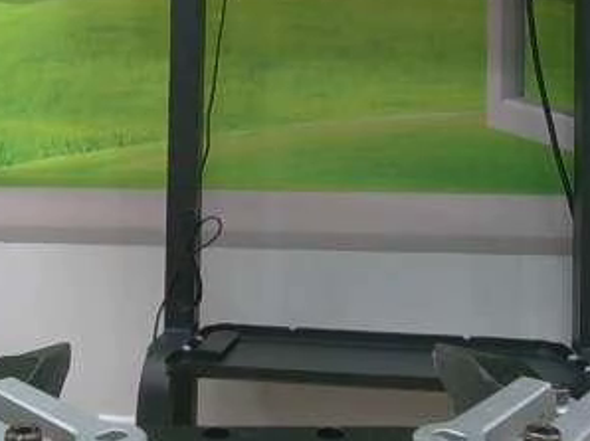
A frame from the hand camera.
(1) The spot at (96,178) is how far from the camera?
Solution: roughly 45.1 inches
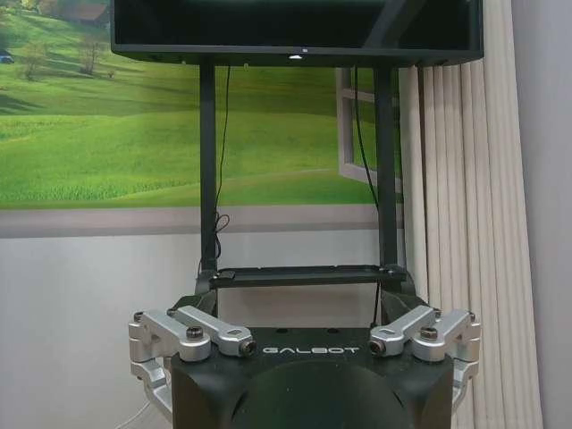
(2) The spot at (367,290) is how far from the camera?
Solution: roughly 45.2 inches
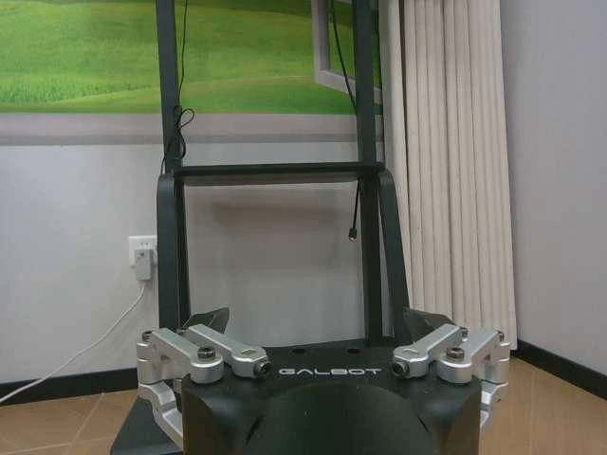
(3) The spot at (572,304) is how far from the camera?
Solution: roughly 37.8 inches
